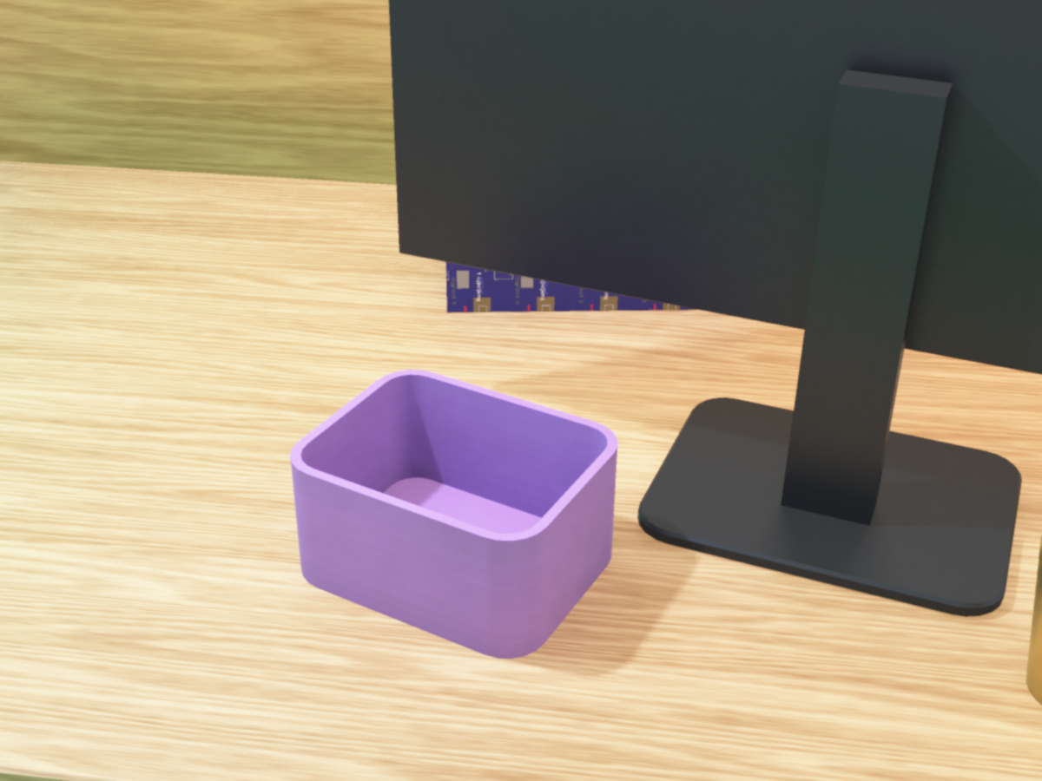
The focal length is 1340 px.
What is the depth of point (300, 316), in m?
1.065
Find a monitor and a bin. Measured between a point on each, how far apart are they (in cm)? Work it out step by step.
Monitor: pixel (768, 215), depth ≈ 77.5 cm
Bin: pixel (467, 480), depth ≈ 85.2 cm
Difference in the image plane ≈ 23.7 cm
Depth difference = 85.2 - 77.5 = 7.7 cm
Distance = sqrt(difference in the image plane^2 + depth difference^2) = sqrt(23.7^2 + 7.7^2) = 24.9 cm
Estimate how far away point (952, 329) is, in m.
0.766
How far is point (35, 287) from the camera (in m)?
1.103
